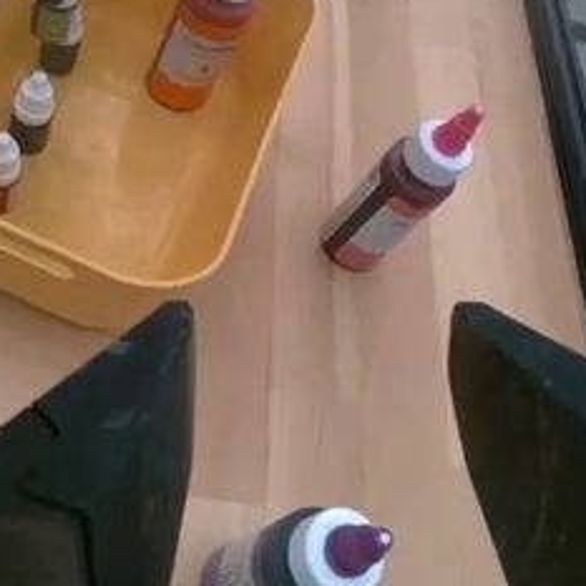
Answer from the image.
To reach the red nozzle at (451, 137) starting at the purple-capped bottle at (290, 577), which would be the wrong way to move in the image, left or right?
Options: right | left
left

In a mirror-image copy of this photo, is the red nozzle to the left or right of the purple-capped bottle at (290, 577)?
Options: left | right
left

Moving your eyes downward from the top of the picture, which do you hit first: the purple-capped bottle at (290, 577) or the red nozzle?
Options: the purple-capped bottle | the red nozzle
the red nozzle

